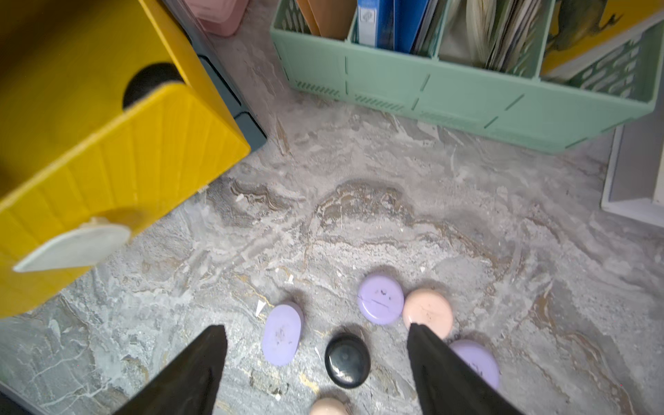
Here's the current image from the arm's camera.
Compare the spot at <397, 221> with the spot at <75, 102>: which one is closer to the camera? The spot at <75, 102>.
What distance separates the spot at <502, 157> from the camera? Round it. Approx. 27 centimeters.
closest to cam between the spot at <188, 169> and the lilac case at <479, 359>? The spot at <188, 169>.
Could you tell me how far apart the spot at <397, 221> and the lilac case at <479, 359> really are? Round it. Approx. 15 centimeters.
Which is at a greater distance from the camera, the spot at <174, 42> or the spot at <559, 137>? The spot at <559, 137>.
